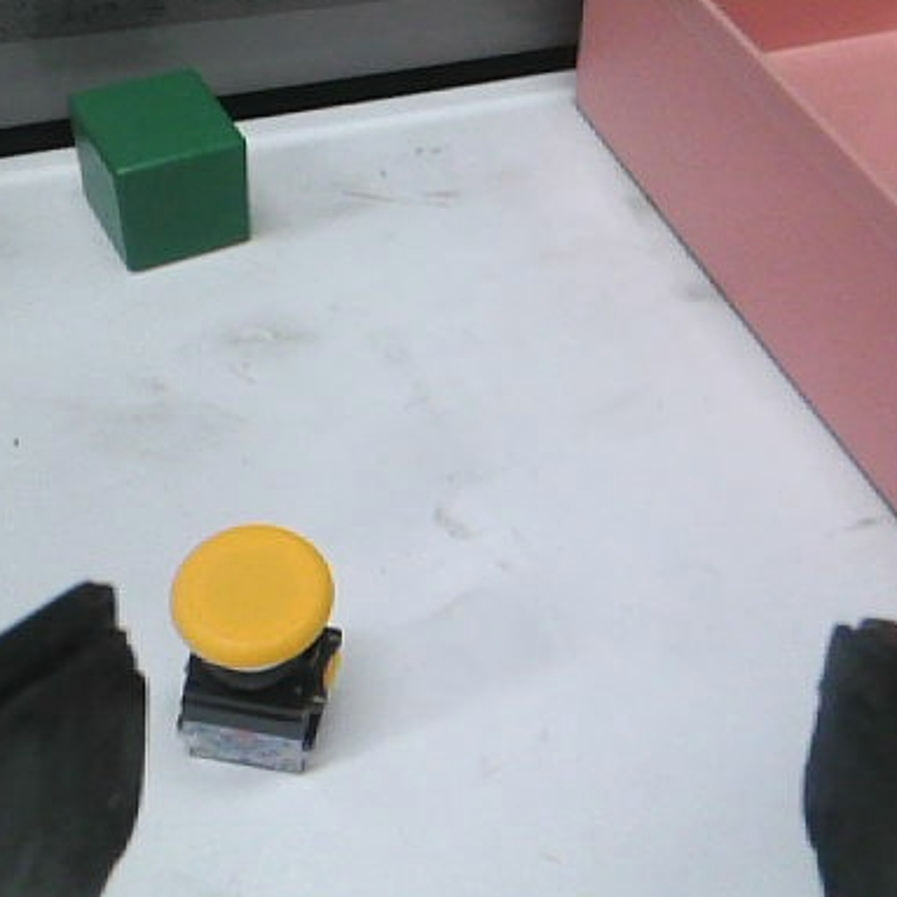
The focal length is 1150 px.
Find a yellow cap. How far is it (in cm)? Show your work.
Location: (254, 593)
Endpoints: (180, 633), (324, 561)
Apparent size = sqrt((324 - 180)^2 + (633 - 561)^2) = 161 px
True size: about 3.7 cm
Depth = focal length * true size / apparent size = 1150 * 3.7 / 161 = 26.4 cm
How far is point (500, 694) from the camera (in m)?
0.34
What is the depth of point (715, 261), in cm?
46.1
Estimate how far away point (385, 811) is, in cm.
31.8
